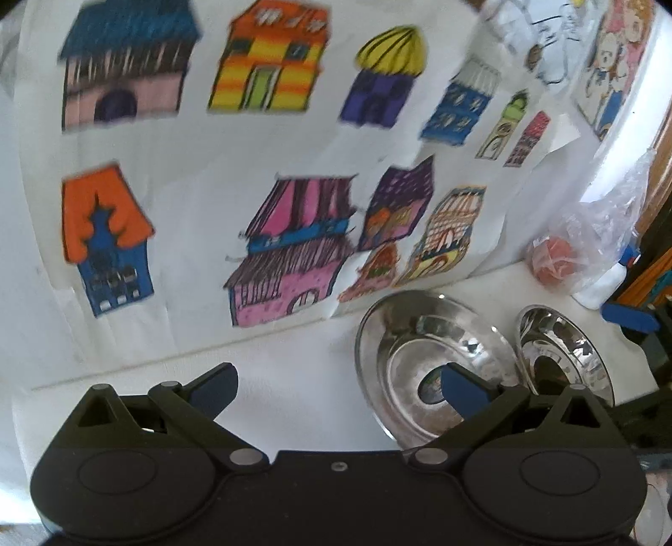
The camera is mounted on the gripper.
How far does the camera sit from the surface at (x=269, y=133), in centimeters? Somewhere near 12.0 cm.
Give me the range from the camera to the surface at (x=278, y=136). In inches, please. 4.8 in, roughly.
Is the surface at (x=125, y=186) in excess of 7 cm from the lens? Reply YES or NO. YES
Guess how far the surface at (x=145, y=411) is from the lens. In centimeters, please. Close to 7.4 cm.
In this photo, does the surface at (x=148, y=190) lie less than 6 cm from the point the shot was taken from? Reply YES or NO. NO
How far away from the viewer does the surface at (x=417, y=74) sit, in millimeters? Depth: 130 mm.
